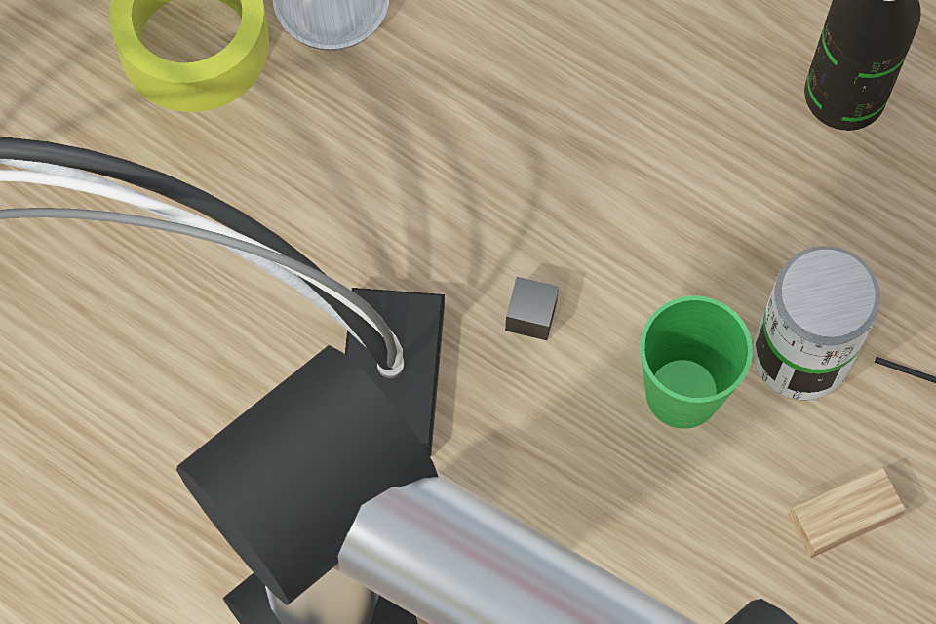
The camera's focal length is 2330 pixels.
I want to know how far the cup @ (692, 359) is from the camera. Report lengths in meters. 1.56 m
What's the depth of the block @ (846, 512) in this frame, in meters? 1.51 m
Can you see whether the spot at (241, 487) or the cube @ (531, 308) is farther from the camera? The cube @ (531, 308)
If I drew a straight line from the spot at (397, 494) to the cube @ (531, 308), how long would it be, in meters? 0.52 m
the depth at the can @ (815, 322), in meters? 1.44 m
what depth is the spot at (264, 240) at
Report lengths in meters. 1.42 m
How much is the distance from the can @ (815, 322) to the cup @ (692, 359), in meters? 0.13 m
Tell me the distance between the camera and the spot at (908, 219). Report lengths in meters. 1.60 m
